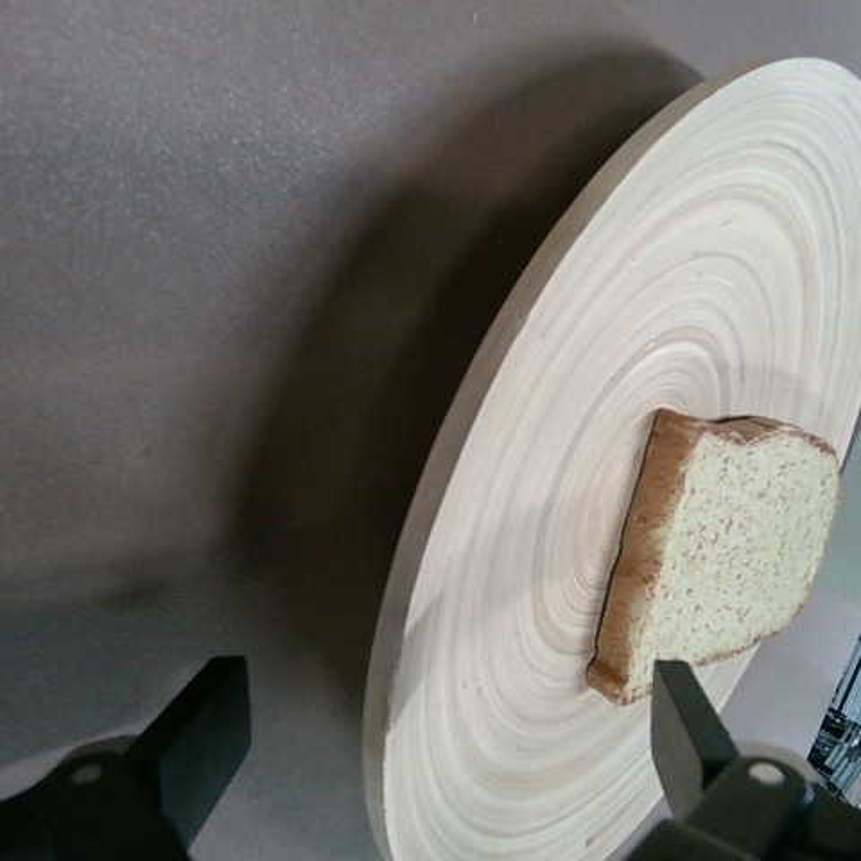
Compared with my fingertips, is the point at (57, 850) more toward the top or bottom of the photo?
Bottom.
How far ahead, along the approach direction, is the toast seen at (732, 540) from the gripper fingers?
Approximately 4.8 inches.
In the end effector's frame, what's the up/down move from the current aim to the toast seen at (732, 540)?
Up: 0.4 inches.
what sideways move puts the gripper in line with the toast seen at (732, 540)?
Right: 4.2 inches.
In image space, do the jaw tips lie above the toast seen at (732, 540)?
No.
